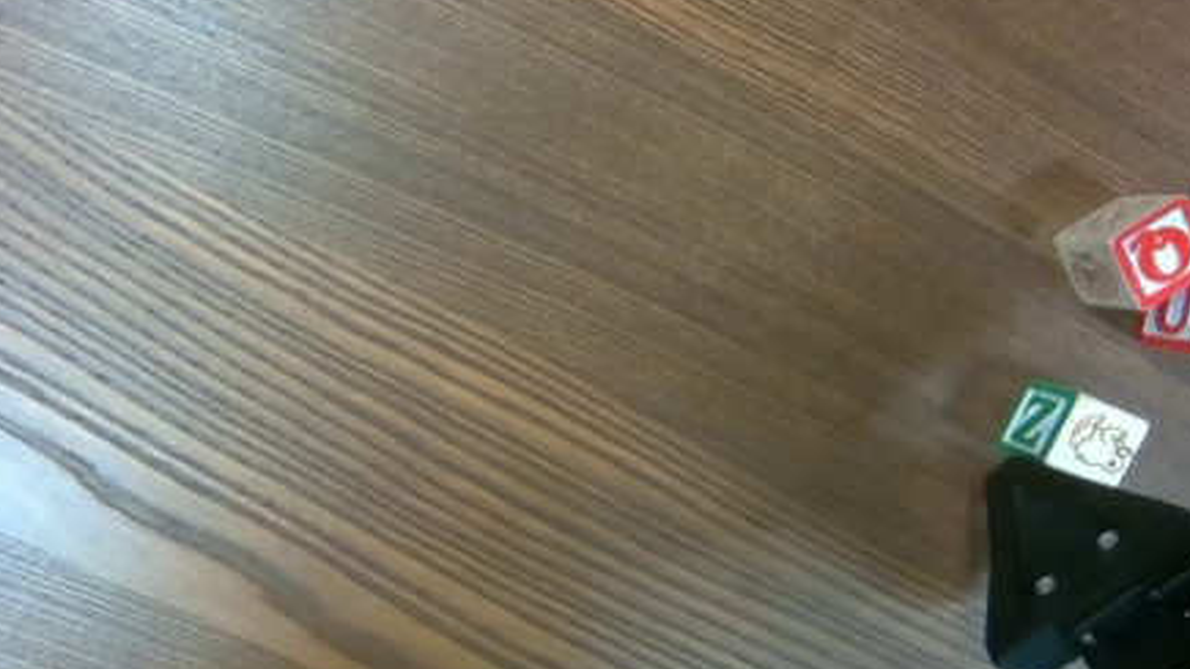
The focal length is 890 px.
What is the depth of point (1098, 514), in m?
0.261
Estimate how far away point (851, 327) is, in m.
0.332
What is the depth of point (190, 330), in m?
0.322
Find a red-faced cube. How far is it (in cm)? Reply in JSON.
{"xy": [1136, 253], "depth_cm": 30.1}
